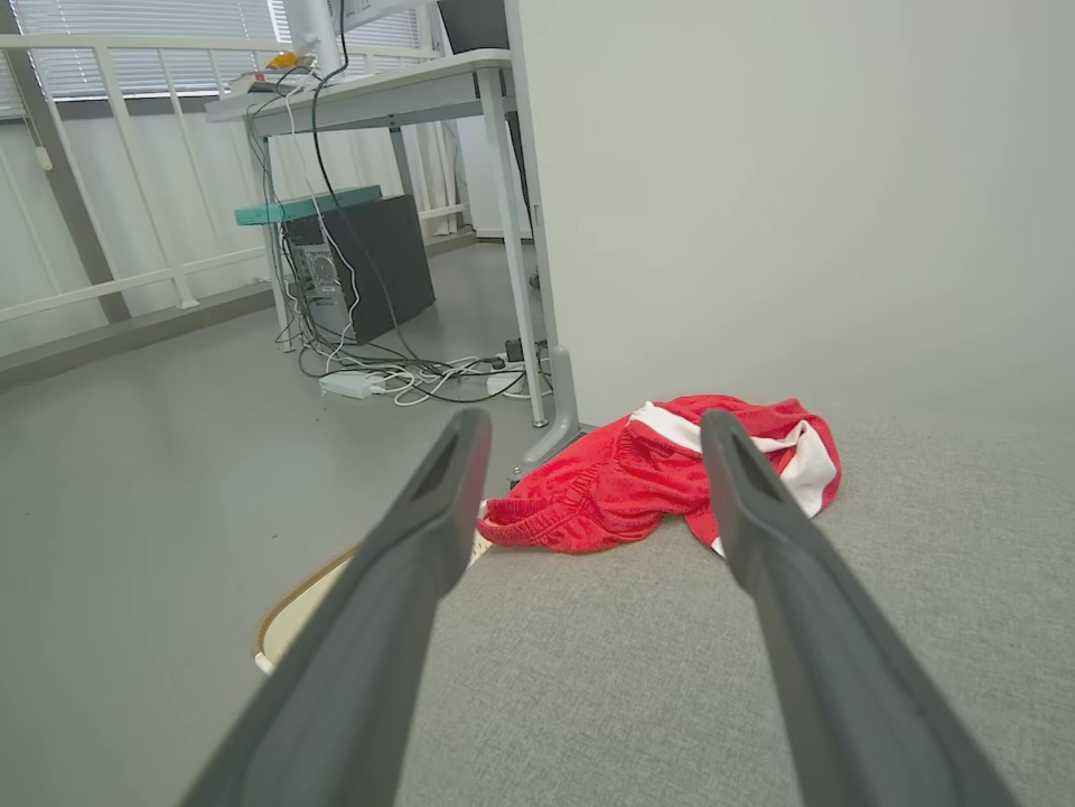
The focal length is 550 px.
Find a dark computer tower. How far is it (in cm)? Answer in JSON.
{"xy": [382, 220], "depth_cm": 190.5}
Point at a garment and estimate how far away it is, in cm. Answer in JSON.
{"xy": [591, 502], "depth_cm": 37.3}
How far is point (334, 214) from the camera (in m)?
1.72
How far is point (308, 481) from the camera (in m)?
1.12
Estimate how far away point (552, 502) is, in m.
0.39
